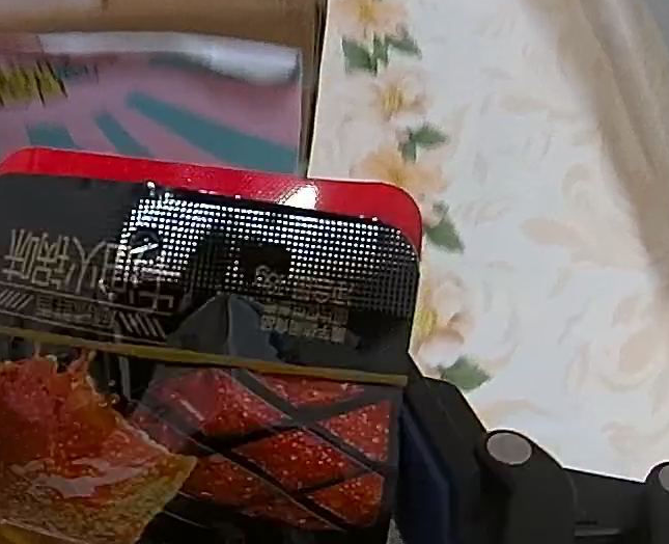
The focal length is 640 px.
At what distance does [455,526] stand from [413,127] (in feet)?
0.655

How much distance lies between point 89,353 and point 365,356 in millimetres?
39

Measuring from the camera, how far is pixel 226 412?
8.6cm

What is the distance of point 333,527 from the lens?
0.284ft

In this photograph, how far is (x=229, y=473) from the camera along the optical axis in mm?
86

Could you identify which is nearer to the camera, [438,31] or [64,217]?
[64,217]

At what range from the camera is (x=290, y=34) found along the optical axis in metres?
0.144

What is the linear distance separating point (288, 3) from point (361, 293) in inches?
3.21

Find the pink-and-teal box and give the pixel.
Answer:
(46, 30)

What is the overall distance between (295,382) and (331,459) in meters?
0.012

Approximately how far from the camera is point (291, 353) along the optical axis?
0.291ft

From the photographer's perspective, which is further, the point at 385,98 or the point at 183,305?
the point at 385,98

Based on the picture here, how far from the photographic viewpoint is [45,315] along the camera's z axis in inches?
3.47

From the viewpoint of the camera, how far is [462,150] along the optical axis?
9.83 inches

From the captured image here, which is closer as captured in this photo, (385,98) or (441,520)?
(441,520)

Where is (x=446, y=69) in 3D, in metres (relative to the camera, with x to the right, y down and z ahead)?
(0.053, -0.086, 0.271)

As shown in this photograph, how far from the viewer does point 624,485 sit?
83 millimetres

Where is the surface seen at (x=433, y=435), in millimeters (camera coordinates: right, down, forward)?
(15, 23, 87)
